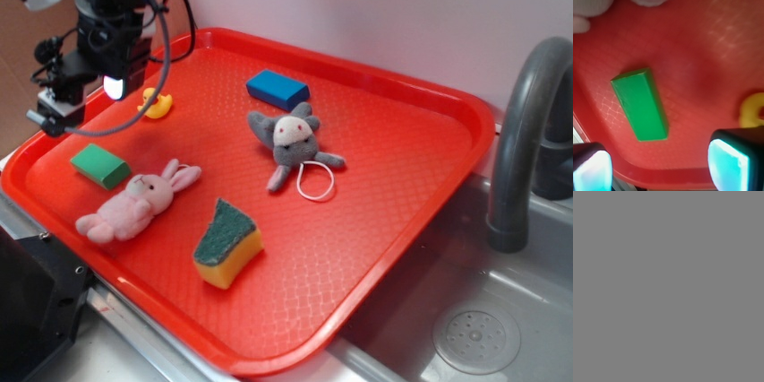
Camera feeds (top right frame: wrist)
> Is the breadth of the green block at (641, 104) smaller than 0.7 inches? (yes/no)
No
